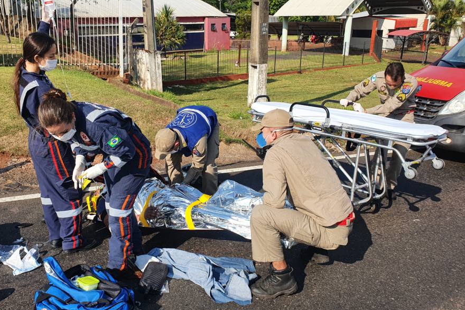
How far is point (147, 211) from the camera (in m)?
4.391
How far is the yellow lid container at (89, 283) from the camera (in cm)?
318.8
